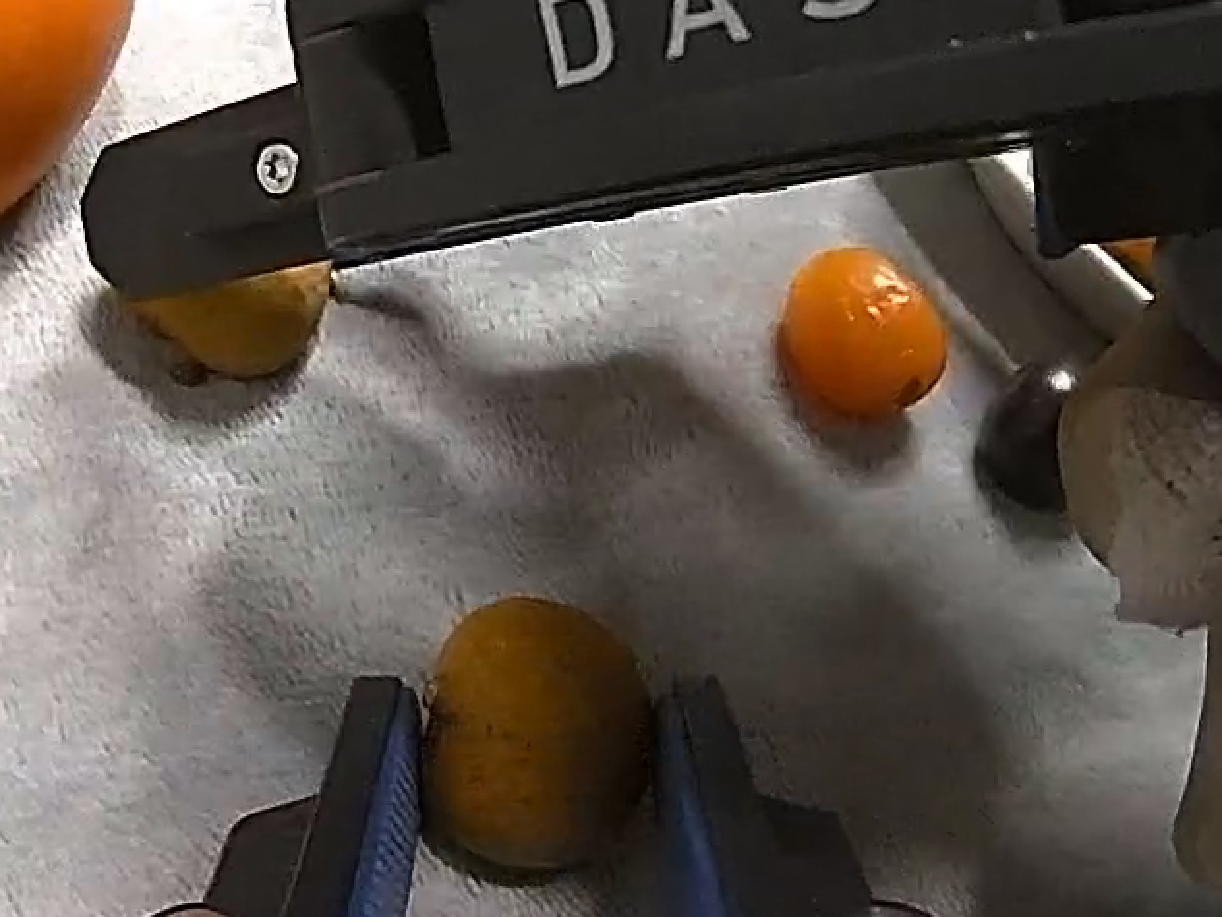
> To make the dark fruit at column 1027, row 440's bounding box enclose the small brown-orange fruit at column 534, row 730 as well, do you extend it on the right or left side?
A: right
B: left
B: left
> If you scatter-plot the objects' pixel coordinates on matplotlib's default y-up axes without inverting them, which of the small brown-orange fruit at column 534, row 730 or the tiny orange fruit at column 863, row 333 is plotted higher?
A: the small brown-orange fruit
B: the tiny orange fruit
A: the small brown-orange fruit
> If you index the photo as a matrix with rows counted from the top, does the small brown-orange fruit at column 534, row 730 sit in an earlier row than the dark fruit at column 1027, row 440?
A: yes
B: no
B: no
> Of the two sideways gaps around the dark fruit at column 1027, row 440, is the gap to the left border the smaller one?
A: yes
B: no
B: no
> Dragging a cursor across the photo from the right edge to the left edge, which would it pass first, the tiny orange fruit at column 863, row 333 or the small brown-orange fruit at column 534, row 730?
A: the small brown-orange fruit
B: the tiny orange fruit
B: the tiny orange fruit
